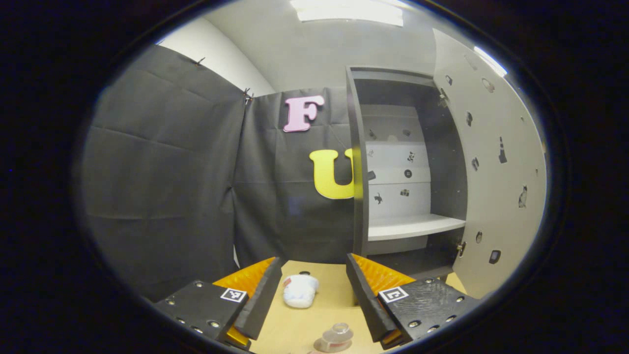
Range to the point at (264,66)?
73.9 inches.

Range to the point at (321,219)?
33.6 inches.

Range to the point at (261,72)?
79.6 inches.

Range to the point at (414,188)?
24.4 inches.

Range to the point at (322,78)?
89.1 inches.

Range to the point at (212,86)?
29.2 inches.

